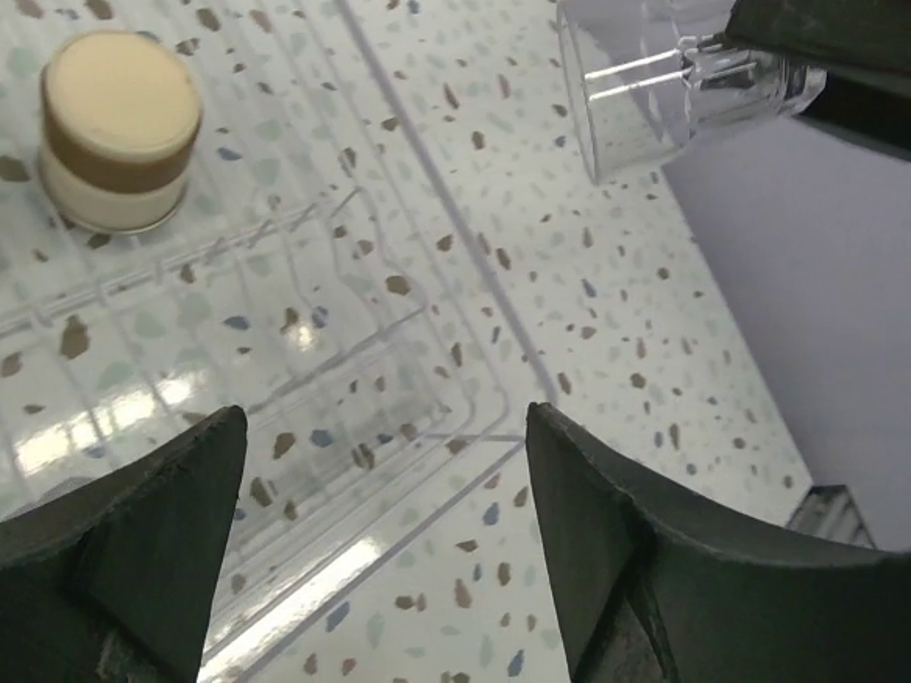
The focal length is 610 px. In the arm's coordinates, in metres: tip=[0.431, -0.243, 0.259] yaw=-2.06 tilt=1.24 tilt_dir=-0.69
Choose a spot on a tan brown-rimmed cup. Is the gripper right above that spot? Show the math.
Tan brown-rimmed cup: at (122, 109)
Spot straight below the gripper: (186, 480)
Gap right in the image ~ -0.069 m
Gap up in the image ~ 0.150 m
Image right, in the arm's axes = (cos(yaw), sin(yaw)) = (cos(-2.06), sin(-2.06)) = (-0.470, -0.883)
Image up, in the arm's axes = (-sin(yaw), cos(yaw)) = (0.883, -0.470)
Move = gap right * image right + gap up * image up = -0.069 * (-0.470, -0.883) + 0.150 * (0.883, -0.470) = (0.165, -0.010) m
Target = tip + move = (0.431, -0.243) + (0.165, -0.010) = (0.596, -0.253) m
Distance to move = sqrt(0.165**2 + (-0.010)**2) = 0.165 m
Lined up (within 0.02 m)? 0.165 >= 0.02, so no
